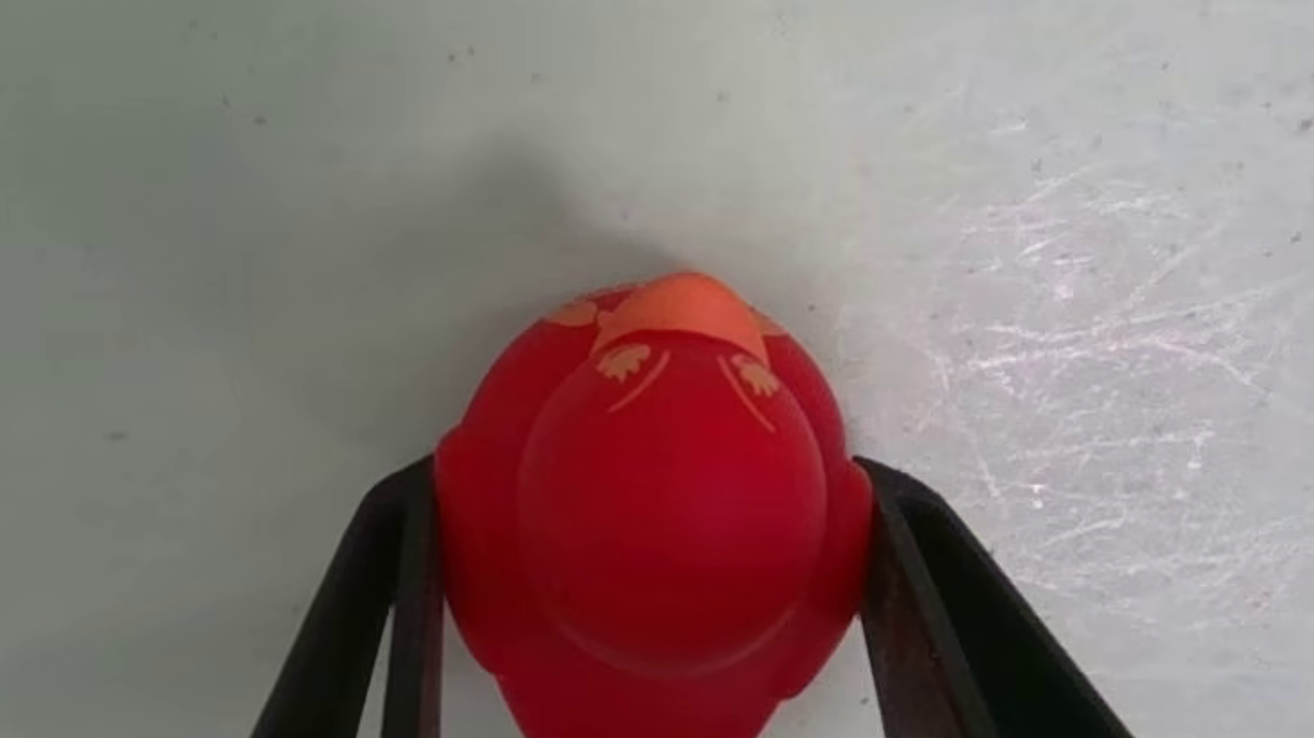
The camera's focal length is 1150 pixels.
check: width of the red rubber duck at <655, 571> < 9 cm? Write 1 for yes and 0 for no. 1
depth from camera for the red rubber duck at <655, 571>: The distance between the lens and the red rubber duck at <655, 571> is 8.8 cm.
